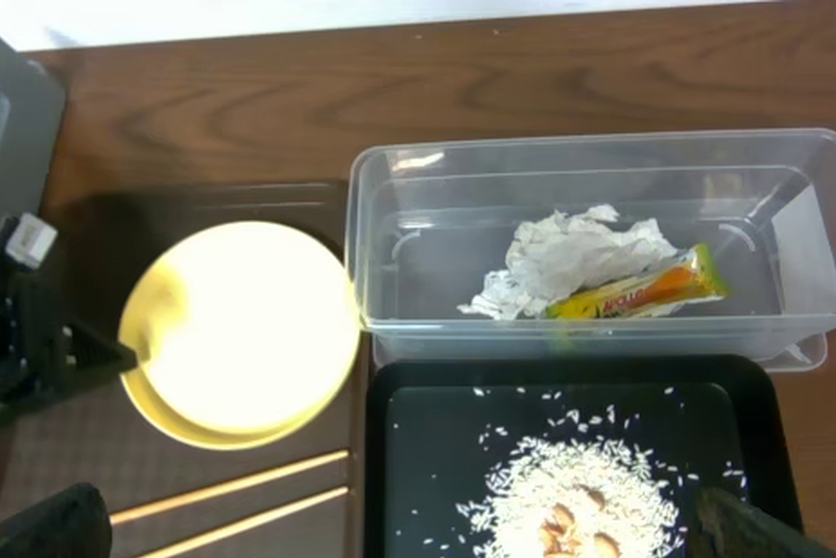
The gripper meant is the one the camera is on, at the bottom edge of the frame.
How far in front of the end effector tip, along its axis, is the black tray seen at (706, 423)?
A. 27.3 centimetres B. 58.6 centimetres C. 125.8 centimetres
A

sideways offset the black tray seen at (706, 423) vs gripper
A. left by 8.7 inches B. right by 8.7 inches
B

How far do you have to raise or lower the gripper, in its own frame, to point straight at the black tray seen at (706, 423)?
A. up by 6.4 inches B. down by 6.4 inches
B

